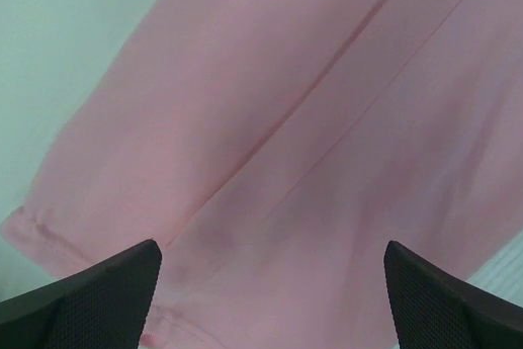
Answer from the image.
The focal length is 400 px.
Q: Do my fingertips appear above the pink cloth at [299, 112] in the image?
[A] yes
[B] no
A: B
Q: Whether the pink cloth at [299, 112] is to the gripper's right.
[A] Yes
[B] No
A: A
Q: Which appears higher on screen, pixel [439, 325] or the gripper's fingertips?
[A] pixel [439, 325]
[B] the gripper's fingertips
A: B
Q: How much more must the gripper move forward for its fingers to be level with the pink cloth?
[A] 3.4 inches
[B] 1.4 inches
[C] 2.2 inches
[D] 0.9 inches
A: A
